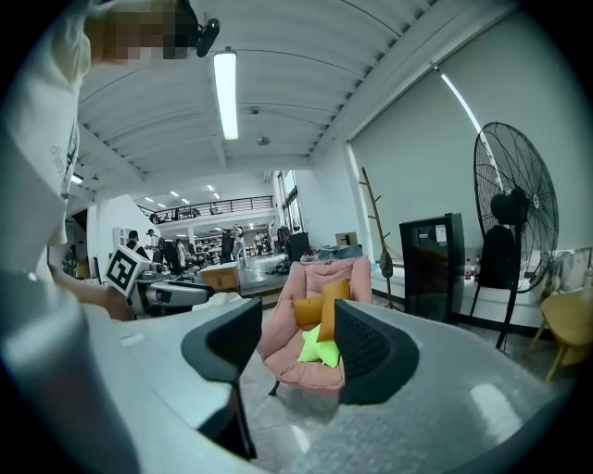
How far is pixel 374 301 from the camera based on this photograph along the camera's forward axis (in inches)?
66.24

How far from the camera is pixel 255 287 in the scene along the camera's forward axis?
8.669 ft

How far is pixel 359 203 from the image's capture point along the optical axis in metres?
2.08

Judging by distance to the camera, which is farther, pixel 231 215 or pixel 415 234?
pixel 231 215

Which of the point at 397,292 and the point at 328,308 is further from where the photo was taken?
the point at 397,292

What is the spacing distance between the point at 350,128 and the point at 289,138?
3.607ft

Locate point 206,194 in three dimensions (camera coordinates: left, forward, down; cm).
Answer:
(312.3, 424.5, -127.8)

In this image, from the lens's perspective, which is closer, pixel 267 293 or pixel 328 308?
pixel 328 308

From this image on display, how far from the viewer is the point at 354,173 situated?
6.905ft

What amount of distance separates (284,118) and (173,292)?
2450mm

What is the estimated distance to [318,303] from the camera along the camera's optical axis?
0.86 meters

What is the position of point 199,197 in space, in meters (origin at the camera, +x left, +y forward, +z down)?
(3.348, 4.187, -1.183)

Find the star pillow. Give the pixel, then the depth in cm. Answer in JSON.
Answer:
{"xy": [320, 349], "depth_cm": 58.0}

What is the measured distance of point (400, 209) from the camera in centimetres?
151.1

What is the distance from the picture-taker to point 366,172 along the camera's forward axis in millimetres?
1929

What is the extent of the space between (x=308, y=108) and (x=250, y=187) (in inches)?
133.79

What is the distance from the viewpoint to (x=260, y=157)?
272.0cm

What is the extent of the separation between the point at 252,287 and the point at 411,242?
2.72 m
